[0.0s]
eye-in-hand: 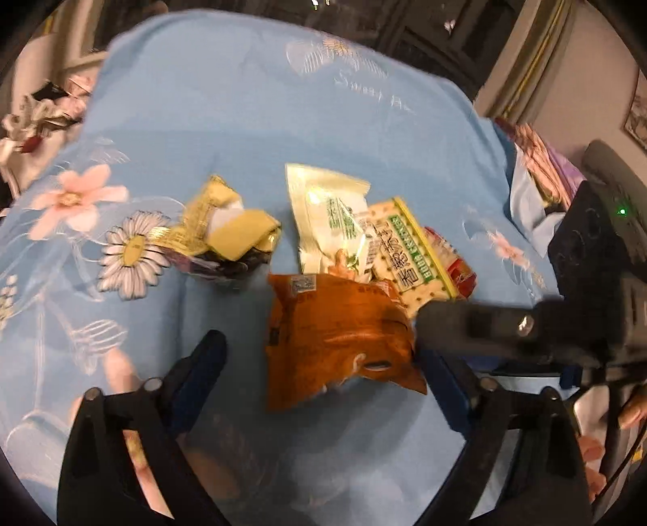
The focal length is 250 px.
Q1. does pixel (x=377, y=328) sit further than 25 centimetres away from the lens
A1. No.

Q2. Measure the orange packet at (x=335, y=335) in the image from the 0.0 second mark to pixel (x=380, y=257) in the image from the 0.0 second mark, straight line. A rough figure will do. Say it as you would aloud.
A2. Ten centimetres.

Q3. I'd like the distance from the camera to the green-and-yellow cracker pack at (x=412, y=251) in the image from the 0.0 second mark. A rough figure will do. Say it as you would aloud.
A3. Eighteen centimetres.

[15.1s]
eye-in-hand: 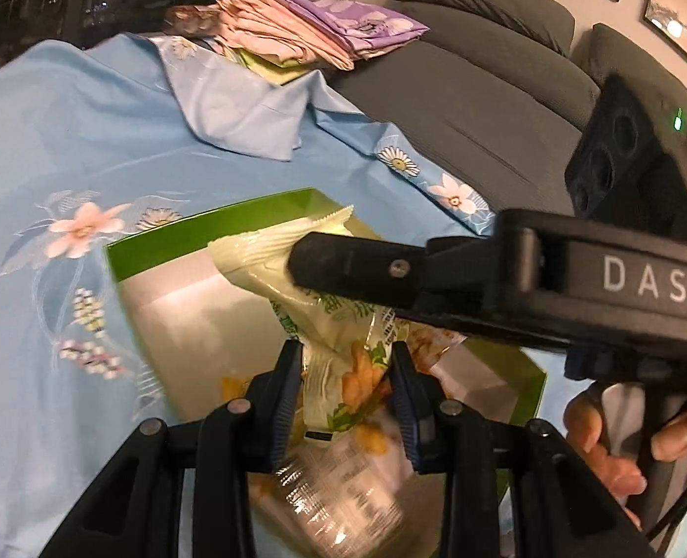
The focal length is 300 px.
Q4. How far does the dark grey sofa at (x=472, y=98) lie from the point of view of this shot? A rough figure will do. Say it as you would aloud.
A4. Fifty-three centimetres.

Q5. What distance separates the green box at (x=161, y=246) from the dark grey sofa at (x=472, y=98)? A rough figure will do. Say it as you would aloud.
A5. Sixty-four centimetres.

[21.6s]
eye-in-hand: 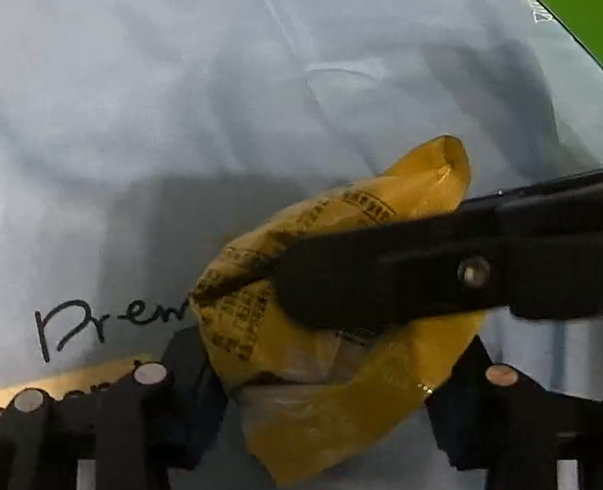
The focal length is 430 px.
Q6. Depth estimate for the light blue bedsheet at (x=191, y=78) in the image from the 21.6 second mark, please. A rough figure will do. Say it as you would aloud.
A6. Sixteen centimetres.

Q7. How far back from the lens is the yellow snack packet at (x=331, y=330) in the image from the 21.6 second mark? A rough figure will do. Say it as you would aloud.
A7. Nine centimetres.

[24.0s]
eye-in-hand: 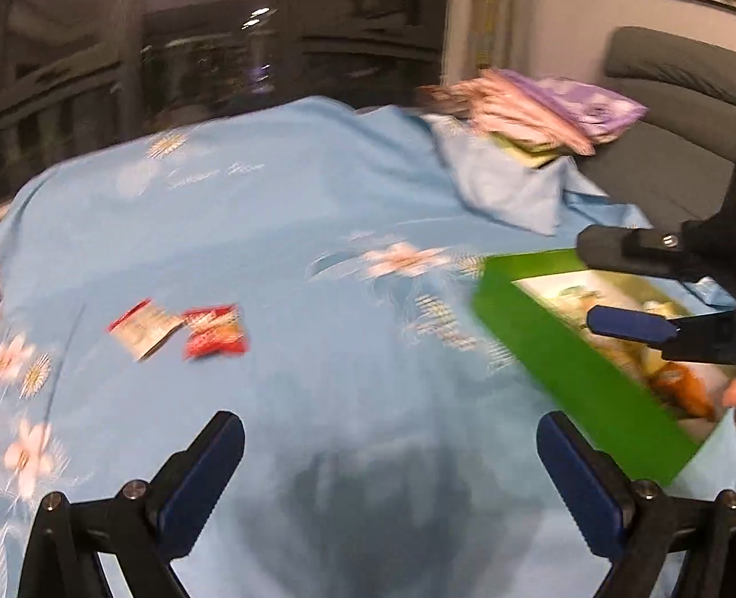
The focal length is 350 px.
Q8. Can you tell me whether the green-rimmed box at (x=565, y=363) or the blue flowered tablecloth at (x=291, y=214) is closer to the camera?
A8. The green-rimmed box.

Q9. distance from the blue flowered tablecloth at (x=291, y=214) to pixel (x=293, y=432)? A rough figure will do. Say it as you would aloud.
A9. Forty-one centimetres.

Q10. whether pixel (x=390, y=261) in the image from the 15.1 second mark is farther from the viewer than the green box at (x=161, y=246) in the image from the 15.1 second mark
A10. No.

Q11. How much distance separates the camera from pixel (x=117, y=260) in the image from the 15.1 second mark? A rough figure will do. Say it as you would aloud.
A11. Sixteen centimetres.

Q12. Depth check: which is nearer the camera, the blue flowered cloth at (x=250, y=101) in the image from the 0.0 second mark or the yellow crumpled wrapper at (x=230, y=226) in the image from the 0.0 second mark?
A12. The yellow crumpled wrapper.

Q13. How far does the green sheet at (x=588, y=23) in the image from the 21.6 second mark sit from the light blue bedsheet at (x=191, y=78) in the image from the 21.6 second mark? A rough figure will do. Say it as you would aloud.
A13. Twenty-seven centimetres.

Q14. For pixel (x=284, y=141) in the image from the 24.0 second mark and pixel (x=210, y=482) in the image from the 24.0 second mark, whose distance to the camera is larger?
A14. Pixel (x=284, y=141) in the image from the 24.0 second mark.

